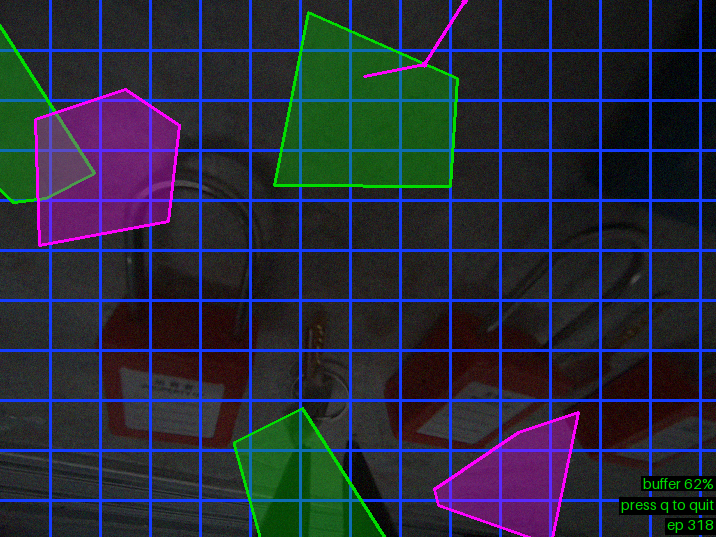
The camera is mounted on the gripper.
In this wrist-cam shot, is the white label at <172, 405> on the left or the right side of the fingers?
left
